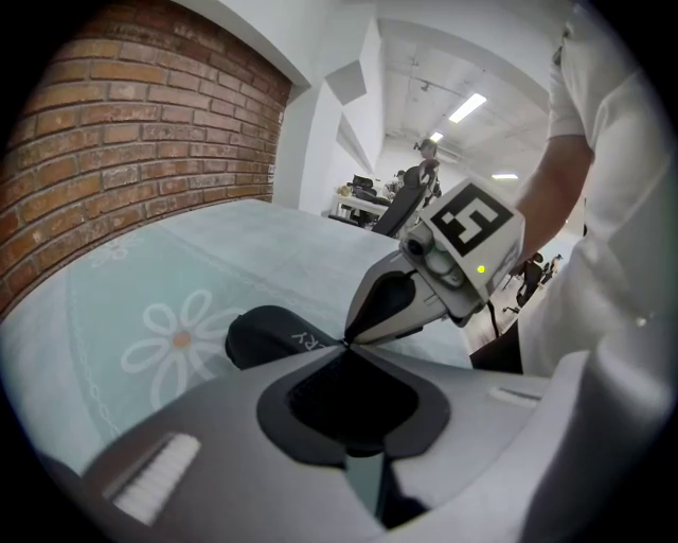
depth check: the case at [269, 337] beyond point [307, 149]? No
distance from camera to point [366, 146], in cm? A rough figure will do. 221 centimetres, roughly.
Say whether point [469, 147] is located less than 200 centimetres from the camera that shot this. No
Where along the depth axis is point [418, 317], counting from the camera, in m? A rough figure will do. About 0.13 metres.
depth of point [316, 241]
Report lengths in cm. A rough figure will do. It's about 40 centimetres away.
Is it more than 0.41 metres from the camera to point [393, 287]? No
